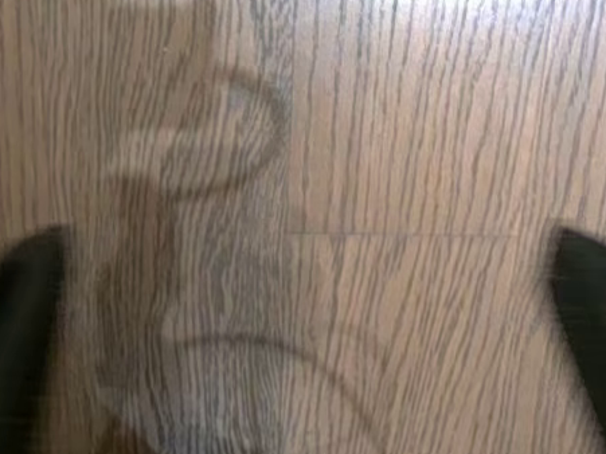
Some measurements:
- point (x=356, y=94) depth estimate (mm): 449
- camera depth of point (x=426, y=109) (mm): 453
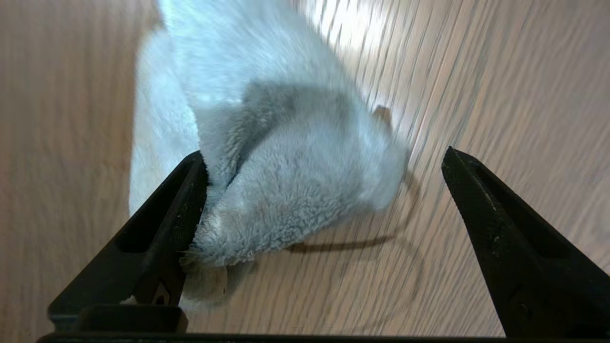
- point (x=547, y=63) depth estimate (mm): 204
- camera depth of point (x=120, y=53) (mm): 198
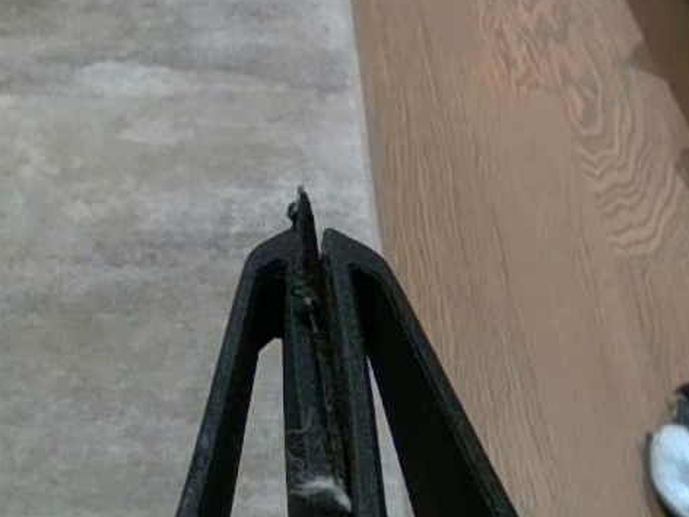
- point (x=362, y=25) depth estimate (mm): 1402
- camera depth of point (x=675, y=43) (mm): 1434
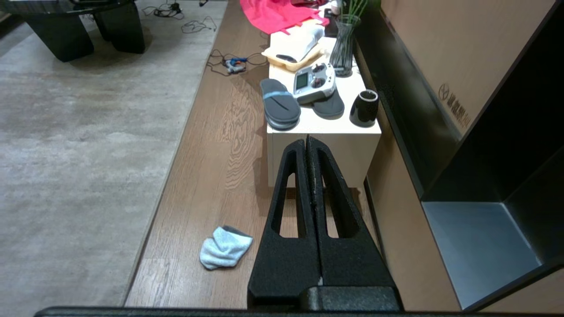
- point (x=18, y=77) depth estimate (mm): 1797
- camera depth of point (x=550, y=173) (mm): 690
